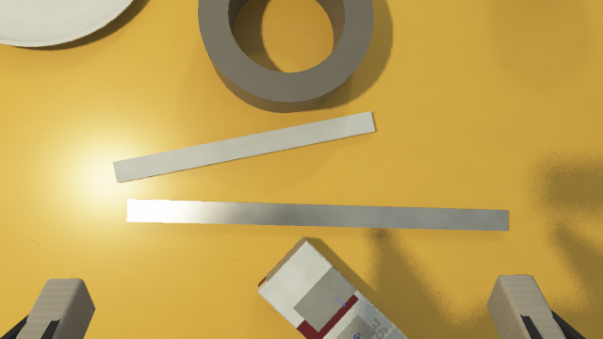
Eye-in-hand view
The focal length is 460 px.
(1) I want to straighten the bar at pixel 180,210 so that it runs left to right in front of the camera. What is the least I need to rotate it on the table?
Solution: Roughly 2 deg.
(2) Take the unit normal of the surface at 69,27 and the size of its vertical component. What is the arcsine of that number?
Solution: Roughly 69 deg.
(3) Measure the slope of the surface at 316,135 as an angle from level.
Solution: Roughly 0 deg.
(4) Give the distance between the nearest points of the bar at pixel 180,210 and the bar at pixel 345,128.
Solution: Roughly 1.3 cm.
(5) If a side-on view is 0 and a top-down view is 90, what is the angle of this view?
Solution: Roughly 85 deg.
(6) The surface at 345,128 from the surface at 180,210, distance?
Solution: Roughly 13.4 cm.
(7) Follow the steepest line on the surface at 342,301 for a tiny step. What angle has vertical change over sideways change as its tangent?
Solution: Roughly 0 deg.
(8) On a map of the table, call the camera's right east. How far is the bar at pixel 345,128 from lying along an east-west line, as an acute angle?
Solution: Roughly 12 deg.
